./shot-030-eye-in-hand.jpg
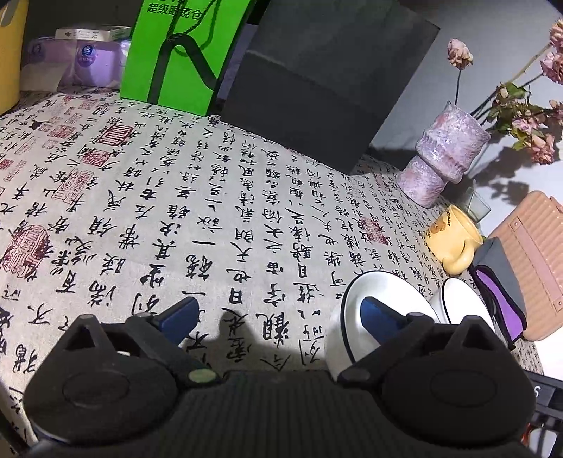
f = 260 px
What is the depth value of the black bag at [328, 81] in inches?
14.9

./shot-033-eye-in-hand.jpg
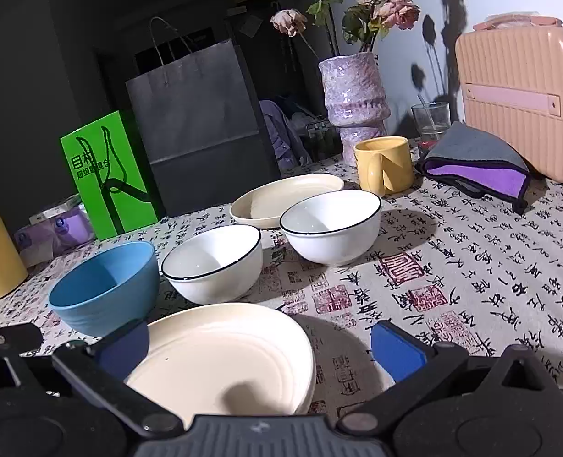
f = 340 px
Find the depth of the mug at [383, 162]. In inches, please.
21.2

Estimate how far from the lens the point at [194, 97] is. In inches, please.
26.4

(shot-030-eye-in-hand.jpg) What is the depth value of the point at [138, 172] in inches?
10.5

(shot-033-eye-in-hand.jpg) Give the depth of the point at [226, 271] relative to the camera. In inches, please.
13.2

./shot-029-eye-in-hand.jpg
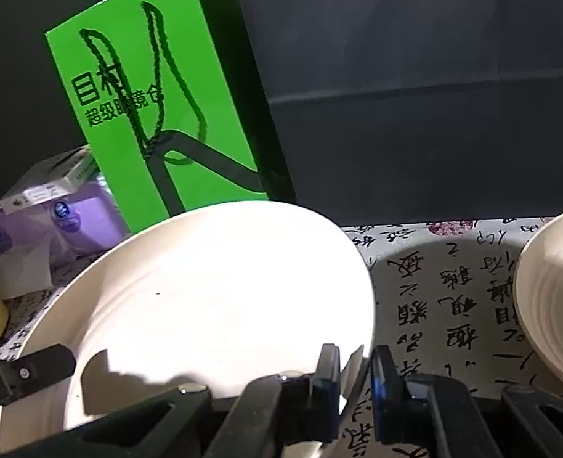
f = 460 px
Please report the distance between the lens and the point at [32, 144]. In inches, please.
116.0

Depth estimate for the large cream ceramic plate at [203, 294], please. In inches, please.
9.3

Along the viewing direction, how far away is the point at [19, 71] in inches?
105.1

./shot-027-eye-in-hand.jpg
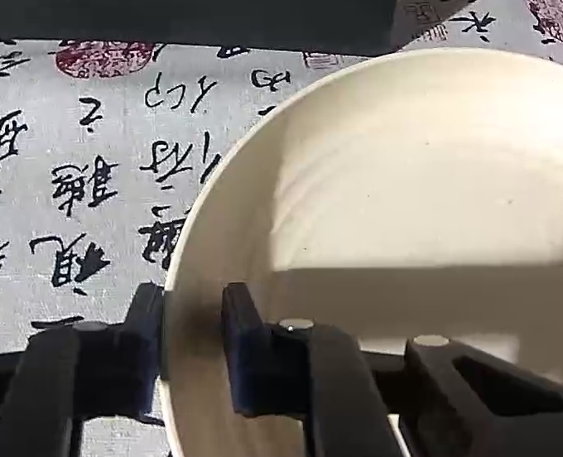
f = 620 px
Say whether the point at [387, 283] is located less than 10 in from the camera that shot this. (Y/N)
Y

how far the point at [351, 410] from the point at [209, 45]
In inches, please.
7.8

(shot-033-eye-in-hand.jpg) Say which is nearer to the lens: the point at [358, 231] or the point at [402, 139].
point at [358, 231]

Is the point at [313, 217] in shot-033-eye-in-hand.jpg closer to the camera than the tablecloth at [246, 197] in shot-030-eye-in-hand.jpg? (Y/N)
N

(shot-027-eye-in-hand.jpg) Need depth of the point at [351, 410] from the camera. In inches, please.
3.3

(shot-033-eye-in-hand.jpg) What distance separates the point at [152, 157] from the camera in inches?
28.7

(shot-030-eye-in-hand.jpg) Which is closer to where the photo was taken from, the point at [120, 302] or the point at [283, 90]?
point at [120, 302]

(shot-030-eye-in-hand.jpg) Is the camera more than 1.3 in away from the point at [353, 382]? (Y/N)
Y

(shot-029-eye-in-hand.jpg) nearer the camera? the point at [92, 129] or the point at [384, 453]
point at [384, 453]

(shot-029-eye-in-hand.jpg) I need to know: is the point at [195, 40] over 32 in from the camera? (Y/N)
N

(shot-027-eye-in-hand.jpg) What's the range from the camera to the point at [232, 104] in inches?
9.2

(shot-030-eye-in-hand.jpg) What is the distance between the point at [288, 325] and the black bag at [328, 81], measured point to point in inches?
14.7

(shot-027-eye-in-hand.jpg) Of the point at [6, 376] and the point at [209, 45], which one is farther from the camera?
point at [209, 45]

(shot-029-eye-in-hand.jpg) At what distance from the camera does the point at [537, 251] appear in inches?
11.9

